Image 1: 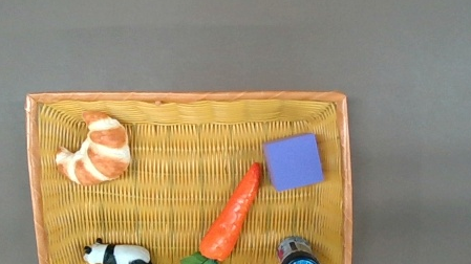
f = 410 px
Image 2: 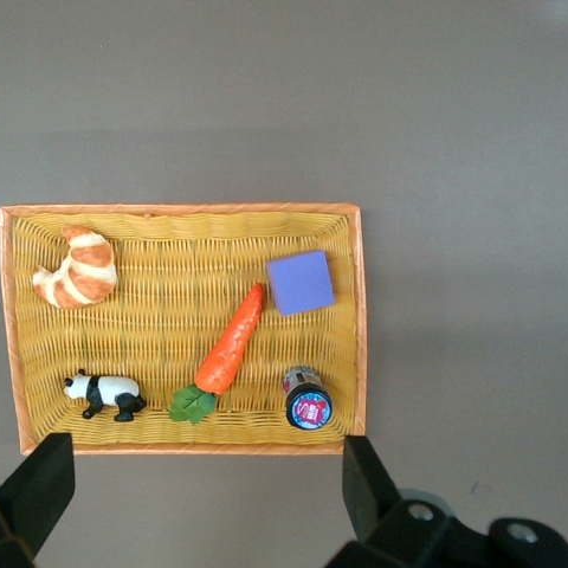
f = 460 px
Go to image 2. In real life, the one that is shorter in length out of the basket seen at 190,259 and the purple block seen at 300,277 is the purple block.
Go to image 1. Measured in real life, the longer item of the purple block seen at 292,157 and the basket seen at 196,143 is the basket.
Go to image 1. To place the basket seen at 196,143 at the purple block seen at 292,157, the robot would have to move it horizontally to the right in the image.
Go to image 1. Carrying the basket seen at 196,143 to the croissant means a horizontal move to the left in the frame.
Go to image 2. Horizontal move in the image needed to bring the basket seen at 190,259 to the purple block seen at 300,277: right.
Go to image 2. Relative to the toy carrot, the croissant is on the left in the image.
